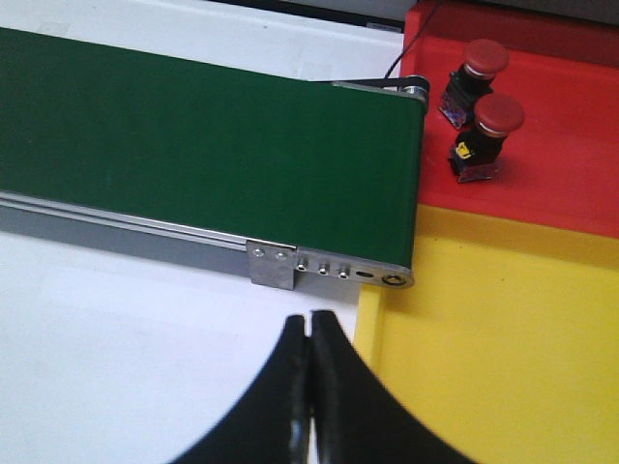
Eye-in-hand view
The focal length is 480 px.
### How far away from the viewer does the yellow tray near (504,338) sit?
36.1 centimeters.

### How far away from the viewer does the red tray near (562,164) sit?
44.6 centimeters.

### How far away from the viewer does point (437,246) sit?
39.7 centimeters.

